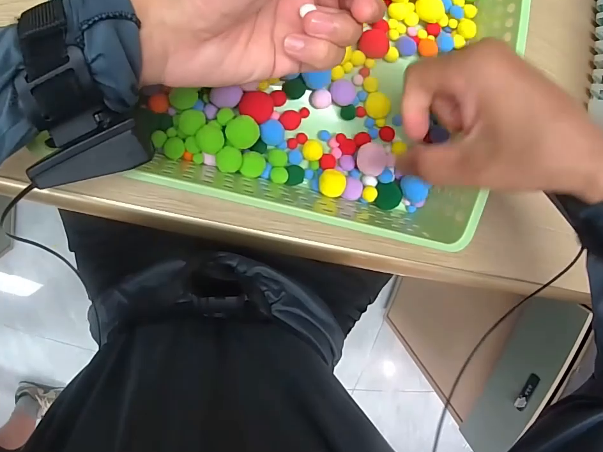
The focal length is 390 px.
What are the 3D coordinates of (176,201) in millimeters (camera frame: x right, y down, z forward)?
(-108, -22, 328)

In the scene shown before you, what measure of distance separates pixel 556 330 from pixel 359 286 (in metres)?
0.37

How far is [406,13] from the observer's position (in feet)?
0.98

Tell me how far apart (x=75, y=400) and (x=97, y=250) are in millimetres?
318

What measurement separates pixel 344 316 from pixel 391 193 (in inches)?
11.69

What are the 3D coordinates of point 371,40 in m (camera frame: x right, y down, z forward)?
(0.061, -0.154, 0.298)

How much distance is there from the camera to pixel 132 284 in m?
0.46

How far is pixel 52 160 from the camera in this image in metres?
0.18

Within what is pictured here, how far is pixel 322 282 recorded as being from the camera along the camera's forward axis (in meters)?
0.54

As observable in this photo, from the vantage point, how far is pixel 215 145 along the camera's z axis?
28.1 centimetres

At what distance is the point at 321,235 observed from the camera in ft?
1.17

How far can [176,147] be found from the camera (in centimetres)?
28.5

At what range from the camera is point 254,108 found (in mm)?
290

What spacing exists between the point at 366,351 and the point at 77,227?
1075 mm

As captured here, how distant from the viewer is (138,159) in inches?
7.71

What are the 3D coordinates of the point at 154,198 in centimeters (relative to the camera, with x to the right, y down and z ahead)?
(-12.5, -2.3, 32.0)

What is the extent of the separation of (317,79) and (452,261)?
228 mm
